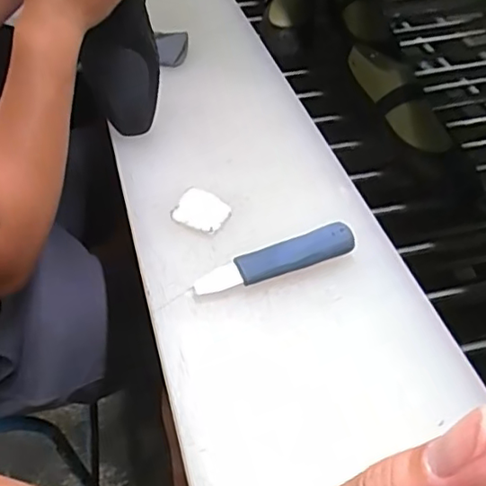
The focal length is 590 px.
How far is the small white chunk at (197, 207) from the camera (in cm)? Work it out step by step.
Edges: (178, 200), (226, 220)
Real span parallel to the image plane ≈ 5.3 cm
Span in pixels = √((226 − 178)² + (220 − 200)²) = 52 px
Depth = focal length × real span / span in pixels = 590 × 5.3 / 52 = 60.1 cm
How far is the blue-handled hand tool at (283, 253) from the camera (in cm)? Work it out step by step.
Edges: (192, 287), (353, 233)
Real span parallel to the image plane ≈ 15.7 cm
Span in pixels = √((353 − 192)² + (287 − 233)²) = 170 px
Depth = focal length × real span / span in pixels = 590 × 15.7 / 170 = 54.5 cm
